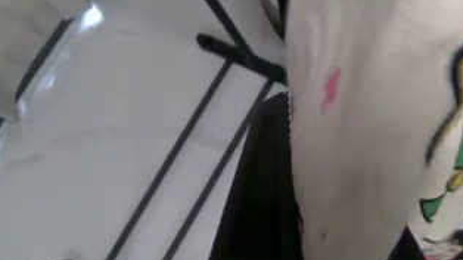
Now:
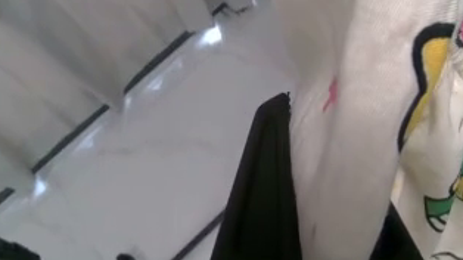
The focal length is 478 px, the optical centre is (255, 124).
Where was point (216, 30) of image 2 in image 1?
[94, 10]
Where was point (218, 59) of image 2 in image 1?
[105, 39]
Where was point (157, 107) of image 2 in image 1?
[54, 105]
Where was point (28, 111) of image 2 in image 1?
out of view
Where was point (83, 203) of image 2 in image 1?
[5, 223]
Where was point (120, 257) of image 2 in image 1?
out of view
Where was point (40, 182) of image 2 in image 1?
out of view
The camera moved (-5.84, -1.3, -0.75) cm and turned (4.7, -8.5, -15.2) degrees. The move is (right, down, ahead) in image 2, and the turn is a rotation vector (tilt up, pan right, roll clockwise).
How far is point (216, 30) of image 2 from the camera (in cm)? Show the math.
In image 1: (94, 10)
Lens distortion: small
Corrected for the turn = (94, 10) rotated by (-4.7, 8.5, 15.2) degrees = (199, 26)
Disparity in x = 199 - 216 = -17 px
Pixels from centre = 199 - 255 = -56 px
Depth = (focal length × move right - pixels from centre × move ahead) / disparity = (478 × (-5.84) - (-56) × (-0.75)) / (-17) = (-2791.52 - 42) / (-17) = -2833.52 / (-17) = 166.7 cm
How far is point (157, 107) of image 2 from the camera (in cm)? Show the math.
In image 1: (54, 105)
Lens distortion: small
Corrected for the turn = (54, 105) rotated by (-4.7, 8.5, 15.2) degrees = (139, 103)
Disparity in x = 139 - 157 = -18 px
Pixels from centre = 139 - 255 = -116 px
Depth = (focal length × move right - pixels from centre × move ahead) / disparity = (478 × (-5.84) - (-116) × (-0.75)) / (-18) = (-2791.52 - 87) / (-18) = -2878.52 / (-18) = 159.9 cm
